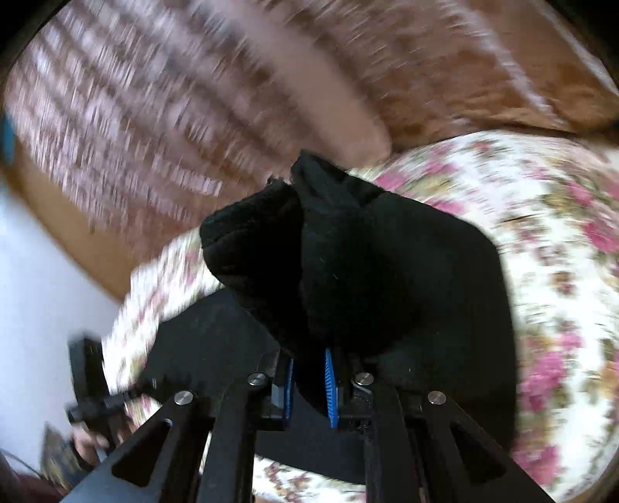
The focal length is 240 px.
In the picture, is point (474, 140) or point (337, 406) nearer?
point (337, 406)

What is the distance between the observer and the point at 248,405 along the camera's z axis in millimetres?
62

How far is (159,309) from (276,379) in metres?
0.67

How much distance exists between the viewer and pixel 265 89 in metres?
0.37

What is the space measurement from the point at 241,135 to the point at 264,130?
0.183 feet

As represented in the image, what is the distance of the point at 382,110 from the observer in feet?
1.26

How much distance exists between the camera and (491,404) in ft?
0.36

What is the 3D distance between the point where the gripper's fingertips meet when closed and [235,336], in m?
0.20

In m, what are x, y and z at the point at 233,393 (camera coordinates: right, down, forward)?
(-0.024, 0.040, 0.066)

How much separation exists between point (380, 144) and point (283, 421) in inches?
18.92

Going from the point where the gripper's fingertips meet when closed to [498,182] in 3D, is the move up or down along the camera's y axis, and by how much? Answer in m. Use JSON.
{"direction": "up", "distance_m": 0.166}

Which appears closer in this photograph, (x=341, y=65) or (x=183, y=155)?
(x=341, y=65)

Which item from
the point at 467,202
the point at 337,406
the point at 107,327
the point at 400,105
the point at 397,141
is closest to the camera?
the point at 337,406

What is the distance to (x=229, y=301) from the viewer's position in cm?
35.0

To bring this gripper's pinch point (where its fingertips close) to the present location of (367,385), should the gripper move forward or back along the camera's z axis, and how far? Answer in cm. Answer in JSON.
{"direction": "back", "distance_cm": 5.8}

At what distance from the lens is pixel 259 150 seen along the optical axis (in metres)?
0.51

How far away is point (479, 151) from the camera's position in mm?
311

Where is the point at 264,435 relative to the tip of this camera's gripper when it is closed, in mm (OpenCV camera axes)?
(-44, 129, 63)

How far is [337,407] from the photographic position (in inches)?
2.62

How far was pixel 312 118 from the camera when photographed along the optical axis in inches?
16.32

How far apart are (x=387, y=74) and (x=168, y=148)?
53.7 centimetres

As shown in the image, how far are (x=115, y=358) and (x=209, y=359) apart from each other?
0.56 metres

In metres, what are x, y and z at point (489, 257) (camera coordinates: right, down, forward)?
(0.192, -0.013, 0.198)

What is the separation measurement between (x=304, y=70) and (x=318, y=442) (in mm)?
525

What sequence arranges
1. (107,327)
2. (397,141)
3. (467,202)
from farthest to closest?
(107,327), (397,141), (467,202)

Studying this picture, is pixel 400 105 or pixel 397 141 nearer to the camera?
pixel 400 105

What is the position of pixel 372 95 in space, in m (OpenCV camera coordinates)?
(0.125, -0.337, 0.357)
